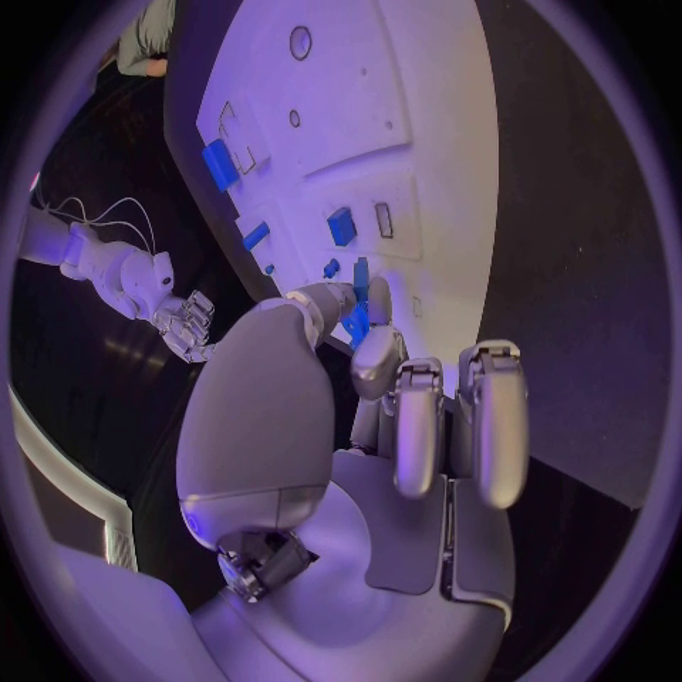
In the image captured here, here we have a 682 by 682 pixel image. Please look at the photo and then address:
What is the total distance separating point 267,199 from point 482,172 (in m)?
0.241

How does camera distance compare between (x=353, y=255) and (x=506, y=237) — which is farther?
(x=353, y=255)

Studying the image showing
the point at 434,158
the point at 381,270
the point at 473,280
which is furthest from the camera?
the point at 381,270

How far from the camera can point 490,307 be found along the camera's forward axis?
0.434 feet

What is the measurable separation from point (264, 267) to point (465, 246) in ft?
1.108

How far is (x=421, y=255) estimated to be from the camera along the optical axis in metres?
0.144

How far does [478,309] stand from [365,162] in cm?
13.1

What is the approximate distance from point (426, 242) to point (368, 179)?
5.9cm

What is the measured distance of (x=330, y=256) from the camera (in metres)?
0.227

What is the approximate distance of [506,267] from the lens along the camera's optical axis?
105mm

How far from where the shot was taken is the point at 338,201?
6.07 inches

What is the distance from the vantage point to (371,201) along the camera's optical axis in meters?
0.135

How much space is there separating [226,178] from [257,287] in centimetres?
34.5

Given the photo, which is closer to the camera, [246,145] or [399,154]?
[399,154]

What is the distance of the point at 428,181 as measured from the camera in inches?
4.11

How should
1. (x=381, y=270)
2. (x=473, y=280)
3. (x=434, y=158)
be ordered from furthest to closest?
(x=381, y=270), (x=473, y=280), (x=434, y=158)

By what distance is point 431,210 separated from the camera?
0.118 metres

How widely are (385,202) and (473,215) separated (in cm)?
6.3

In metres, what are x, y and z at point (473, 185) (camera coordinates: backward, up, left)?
(-0.088, 0.076, -0.079)

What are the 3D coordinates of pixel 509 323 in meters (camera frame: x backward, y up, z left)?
(-0.127, 0.012, -0.137)

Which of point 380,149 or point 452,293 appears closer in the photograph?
point 380,149

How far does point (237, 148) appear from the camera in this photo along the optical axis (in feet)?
0.530

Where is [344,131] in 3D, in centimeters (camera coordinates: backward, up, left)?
(-10.5, 11.8, 0.0)
